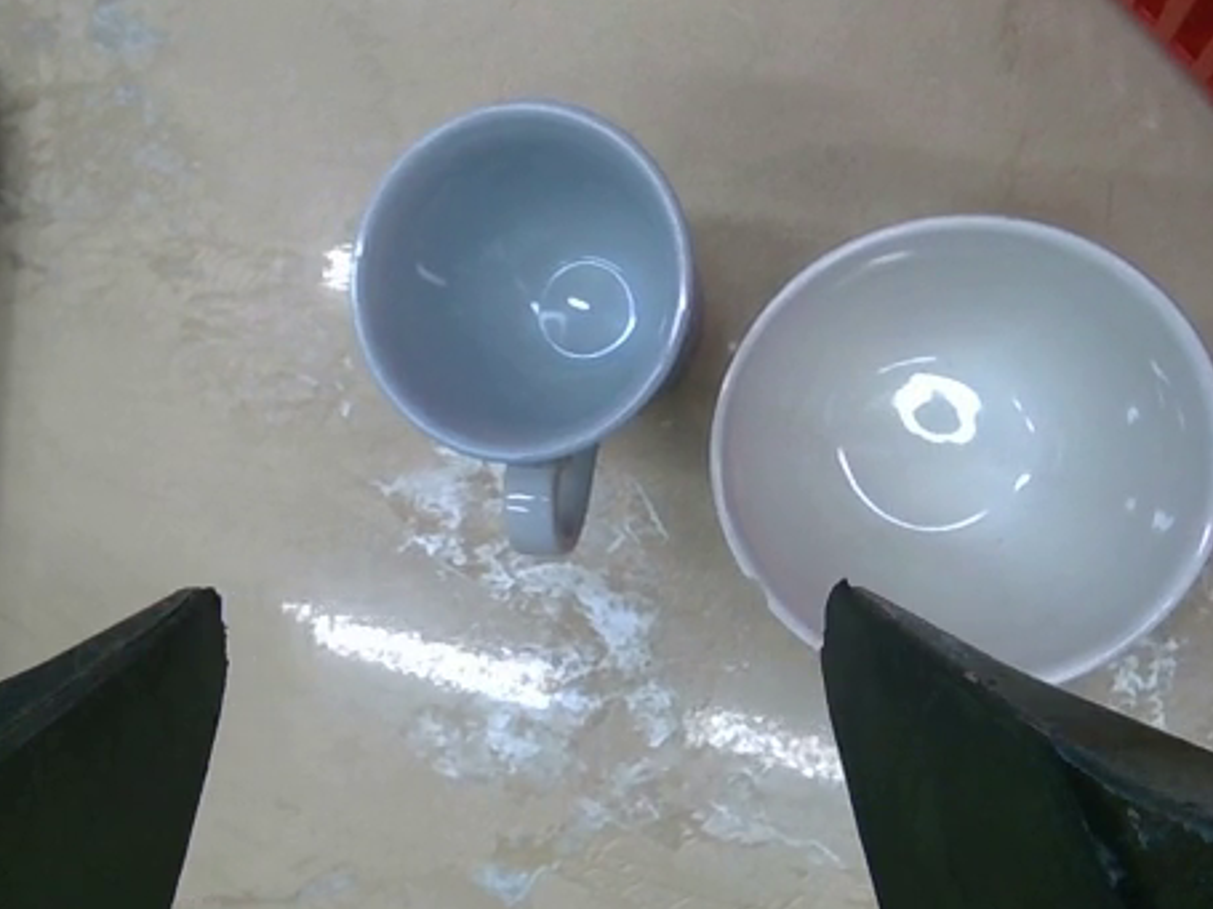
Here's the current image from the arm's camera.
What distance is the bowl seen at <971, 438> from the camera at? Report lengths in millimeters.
The camera sees the bowl seen at <971, 438> at a depth of 303 millimeters.
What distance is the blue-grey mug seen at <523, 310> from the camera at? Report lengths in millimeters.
The camera sees the blue-grey mug seen at <523, 310> at a depth of 322 millimeters.
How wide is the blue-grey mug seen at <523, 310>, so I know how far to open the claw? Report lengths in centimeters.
The estimated width of the blue-grey mug seen at <523, 310> is 8.5 centimeters.
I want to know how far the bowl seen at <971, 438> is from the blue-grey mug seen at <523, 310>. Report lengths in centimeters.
The distance from the bowl seen at <971, 438> to the blue-grey mug seen at <523, 310> is 13.7 centimeters.
